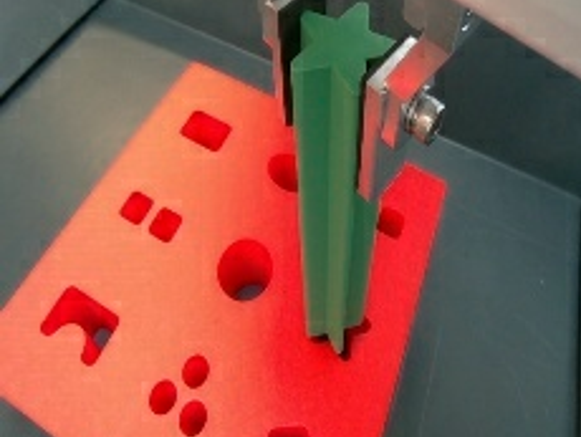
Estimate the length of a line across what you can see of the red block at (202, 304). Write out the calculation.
Real size ≈ 22.9 cm
Edge pixels: (62, 235), (391, 397)
Size in pixels = √((391 − 62)² + (397 − 235)²) = 367 px
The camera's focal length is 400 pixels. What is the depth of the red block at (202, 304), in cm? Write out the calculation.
Distance from the camera = focal length × real size ÷ size in pixels = 400 × 22.9 ÷ 367 = 25.0 cm
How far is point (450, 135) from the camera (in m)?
0.39
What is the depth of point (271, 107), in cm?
32.6
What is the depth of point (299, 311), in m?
0.25
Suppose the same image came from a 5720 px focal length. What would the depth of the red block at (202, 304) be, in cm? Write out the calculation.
Distance from the camera = focal length × real size ÷ size in pixels = 5720 × 22.9 ÷ 367 = 356.9 cm
